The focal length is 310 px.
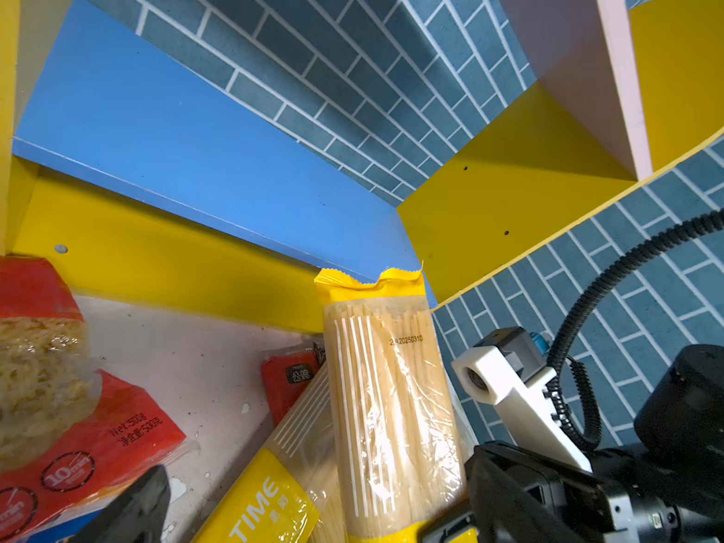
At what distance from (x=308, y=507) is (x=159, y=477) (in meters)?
0.239

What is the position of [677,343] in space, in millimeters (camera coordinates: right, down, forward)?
(516, 114, 593)

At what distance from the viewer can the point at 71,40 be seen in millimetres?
227

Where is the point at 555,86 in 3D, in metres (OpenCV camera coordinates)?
(0.227, -0.206, 0.431)

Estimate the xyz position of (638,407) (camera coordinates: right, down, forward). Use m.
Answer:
(0.475, 0.223, 0.605)

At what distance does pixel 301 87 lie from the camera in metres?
0.524

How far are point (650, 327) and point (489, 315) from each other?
256 mm

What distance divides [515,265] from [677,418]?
1.948 feet

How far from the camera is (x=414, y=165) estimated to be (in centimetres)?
79.8

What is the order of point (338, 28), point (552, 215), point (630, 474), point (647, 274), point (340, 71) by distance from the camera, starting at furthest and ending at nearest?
point (647, 274) → point (340, 71) → point (338, 28) → point (552, 215) → point (630, 474)

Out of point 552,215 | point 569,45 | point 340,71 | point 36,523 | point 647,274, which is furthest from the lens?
point 647,274

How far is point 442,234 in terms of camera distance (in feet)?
1.742

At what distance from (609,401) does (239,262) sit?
0.696 m

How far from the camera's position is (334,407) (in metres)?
0.175

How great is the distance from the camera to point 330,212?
0.402 metres

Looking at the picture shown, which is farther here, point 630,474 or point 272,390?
point 272,390

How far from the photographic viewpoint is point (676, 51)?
0.404 meters

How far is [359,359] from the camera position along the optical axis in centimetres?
17.8

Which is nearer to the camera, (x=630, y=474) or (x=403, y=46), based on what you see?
(x=630, y=474)

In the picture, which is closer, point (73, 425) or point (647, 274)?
point (73, 425)

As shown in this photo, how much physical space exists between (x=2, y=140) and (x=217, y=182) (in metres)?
0.135

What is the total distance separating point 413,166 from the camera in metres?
0.796

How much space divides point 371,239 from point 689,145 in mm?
332
